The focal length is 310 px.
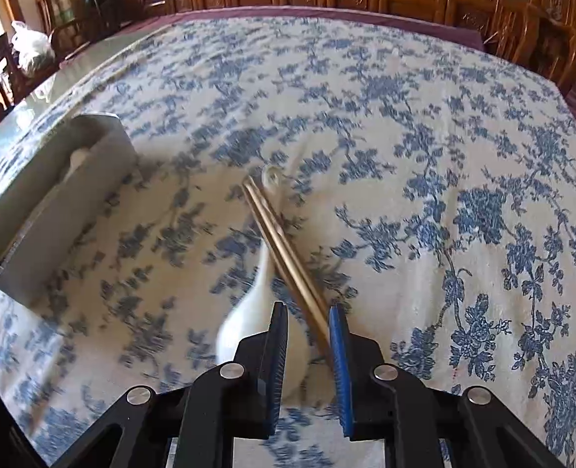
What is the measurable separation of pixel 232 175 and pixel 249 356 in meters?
0.203

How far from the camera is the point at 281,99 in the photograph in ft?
1.098

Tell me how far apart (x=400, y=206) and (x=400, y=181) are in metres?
0.028

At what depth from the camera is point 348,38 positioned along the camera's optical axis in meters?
0.456

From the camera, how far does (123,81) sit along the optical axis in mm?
452

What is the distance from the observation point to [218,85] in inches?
14.66

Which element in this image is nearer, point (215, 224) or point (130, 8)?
point (215, 224)

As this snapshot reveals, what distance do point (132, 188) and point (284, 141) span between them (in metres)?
0.158

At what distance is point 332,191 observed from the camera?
244 mm

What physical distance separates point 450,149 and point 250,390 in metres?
0.285

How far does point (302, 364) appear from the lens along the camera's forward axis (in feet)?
0.527

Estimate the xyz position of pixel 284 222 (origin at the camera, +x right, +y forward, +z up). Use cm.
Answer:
(-0.3, 22.9, 0.9)

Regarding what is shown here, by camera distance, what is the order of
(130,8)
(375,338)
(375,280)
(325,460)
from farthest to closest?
(130,8) → (375,280) → (375,338) → (325,460)

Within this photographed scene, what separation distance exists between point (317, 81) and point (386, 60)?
0.134 metres

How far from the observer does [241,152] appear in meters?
0.283

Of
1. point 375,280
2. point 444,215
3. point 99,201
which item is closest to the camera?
point 375,280

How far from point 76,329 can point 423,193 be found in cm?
30.5

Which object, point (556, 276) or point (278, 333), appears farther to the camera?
point (556, 276)

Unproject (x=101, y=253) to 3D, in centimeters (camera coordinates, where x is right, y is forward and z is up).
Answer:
(-16.4, 23.1, -1.7)

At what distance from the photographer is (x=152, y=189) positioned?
26.8 centimetres

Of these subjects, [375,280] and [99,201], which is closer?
[375,280]

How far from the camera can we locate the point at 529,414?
12.3 cm

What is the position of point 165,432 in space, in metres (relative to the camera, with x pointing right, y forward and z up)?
(-0.032, 0.061, -0.050)
